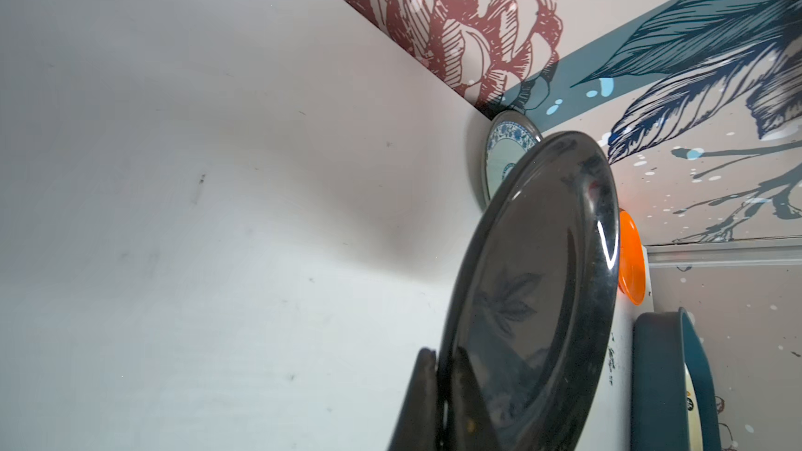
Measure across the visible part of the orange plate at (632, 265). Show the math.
True size ≈ 13.9 cm
Opposite edges: (632, 219), (632, 302)
Size in pixels = 302 - 219 = 83 px
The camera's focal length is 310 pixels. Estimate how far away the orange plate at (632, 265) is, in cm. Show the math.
Distance from the camera = focal length * true size / size in pixels = 310 * 13.9 / 83 = 51.9 cm
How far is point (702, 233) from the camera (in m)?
0.634
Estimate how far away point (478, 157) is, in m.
0.306
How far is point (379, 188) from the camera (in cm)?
21.5
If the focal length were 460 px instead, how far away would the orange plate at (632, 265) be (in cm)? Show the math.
Distance from the camera = focal length * true size / size in pixels = 460 * 13.9 / 83 = 77.0 cm
